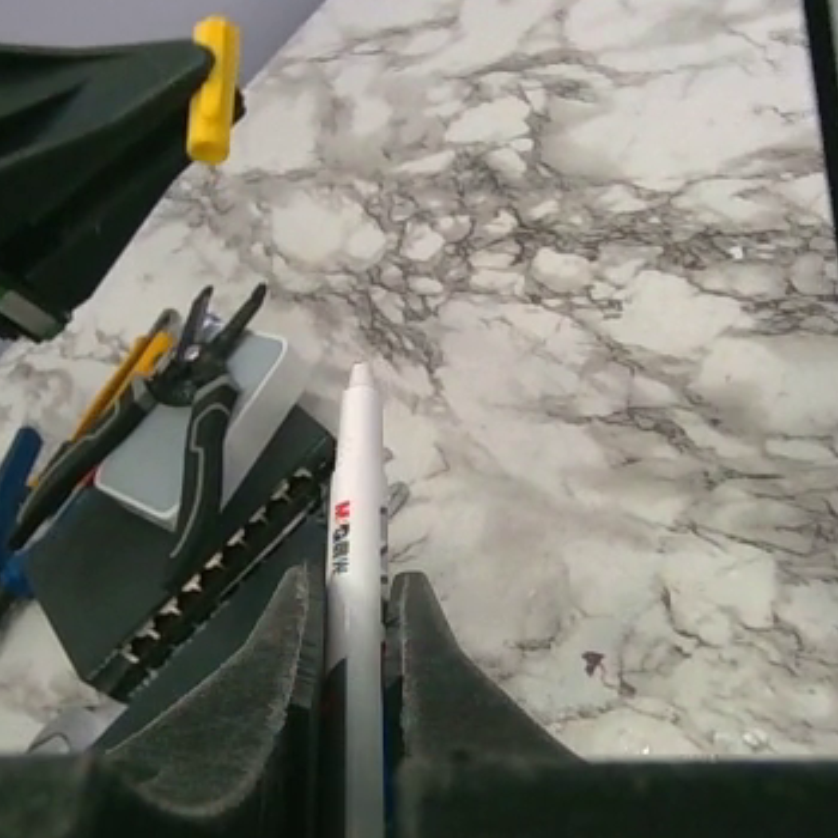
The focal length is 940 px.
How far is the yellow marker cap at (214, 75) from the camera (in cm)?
25.1
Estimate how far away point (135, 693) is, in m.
0.421
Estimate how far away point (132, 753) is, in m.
0.081
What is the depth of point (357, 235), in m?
0.548
